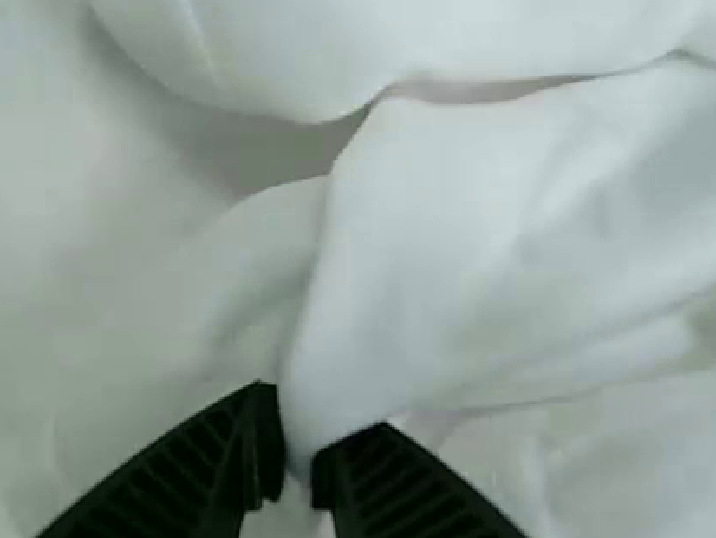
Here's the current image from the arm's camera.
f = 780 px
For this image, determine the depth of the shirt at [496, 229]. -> Estimated at 14.6cm.
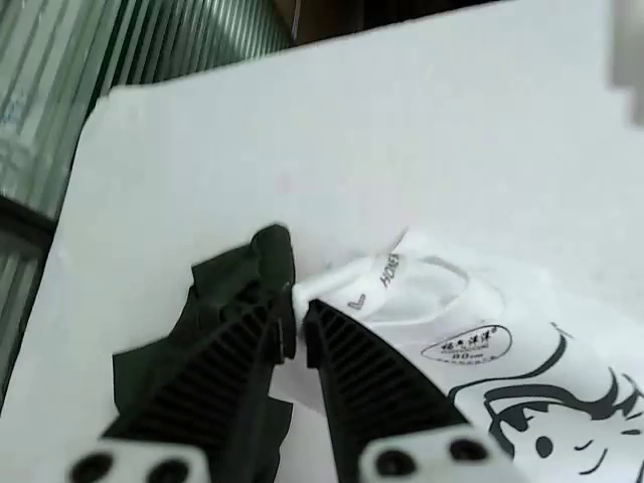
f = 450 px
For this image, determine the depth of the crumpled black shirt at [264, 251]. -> Estimated at 40.2cm.
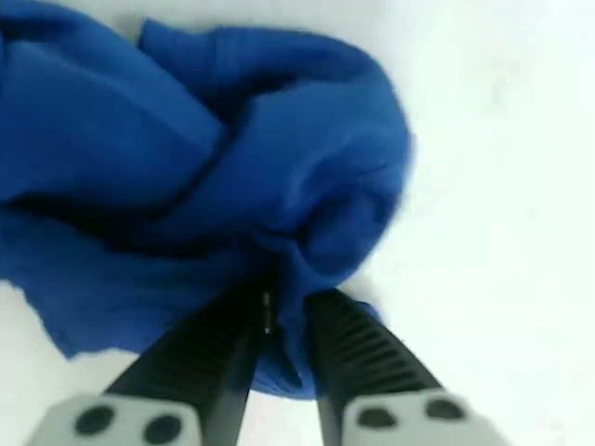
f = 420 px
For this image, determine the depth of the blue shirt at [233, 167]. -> Estimated at 10.8cm.
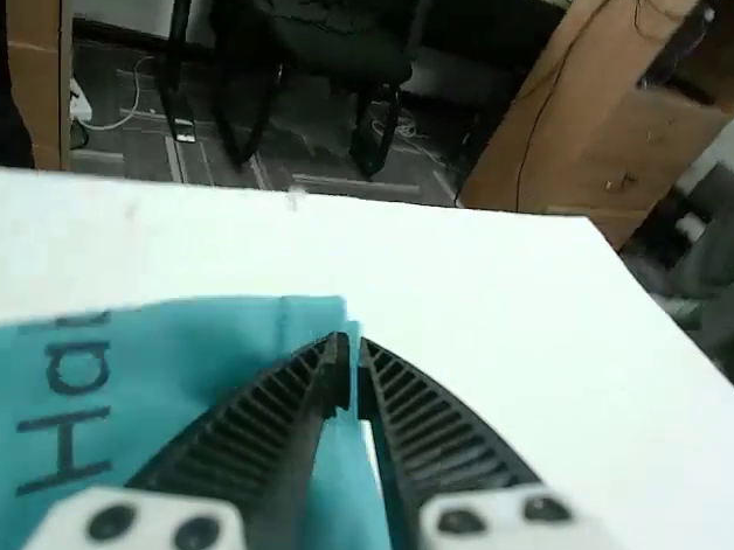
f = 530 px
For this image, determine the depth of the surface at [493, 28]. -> Estimated at 183.2cm.
